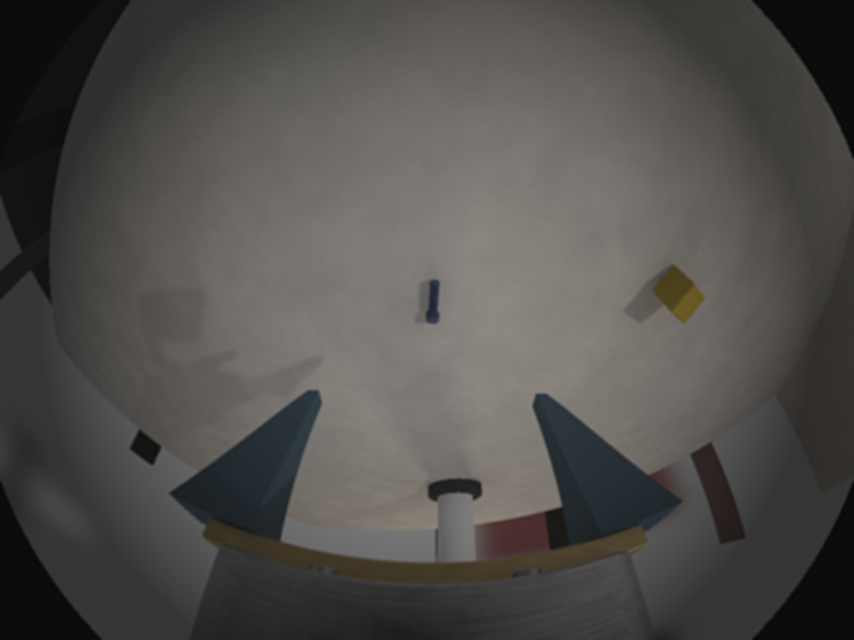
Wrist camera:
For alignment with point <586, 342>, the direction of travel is right.
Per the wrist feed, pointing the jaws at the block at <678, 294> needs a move up.
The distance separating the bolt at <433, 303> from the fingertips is 9.6 centimetres.
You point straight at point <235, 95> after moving 10.8 centimetres left and 13.0 centimetres up.
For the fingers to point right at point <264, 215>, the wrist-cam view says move up.
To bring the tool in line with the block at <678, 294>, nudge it right.
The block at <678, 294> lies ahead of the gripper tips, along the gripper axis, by 7.5 centimetres.
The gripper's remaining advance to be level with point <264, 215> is 9.2 centimetres.
